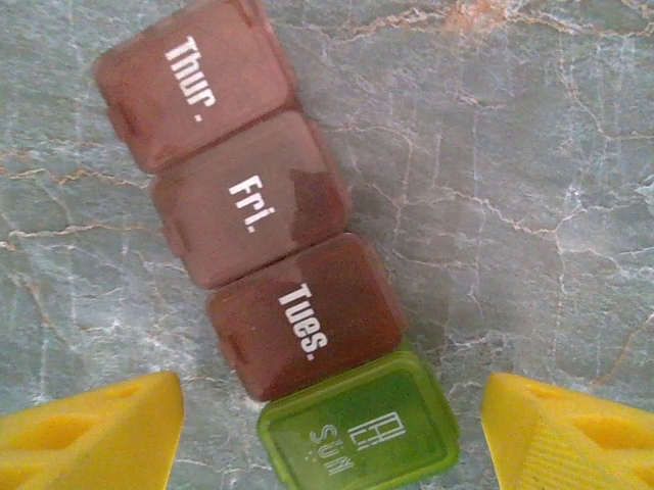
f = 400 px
distance the point at (160, 71) to the containers near (267, 234) - 4.3 cm
viewer distance to the containers near (267, 234) - 6.8 cm
far object the point at (348, 250) vs the point at (492, 37) - The point at (492, 37)
sensor-to-point at (65, 263) distance - 11.5 cm
the point at (83, 424) depth from viewpoint - 6.9 cm
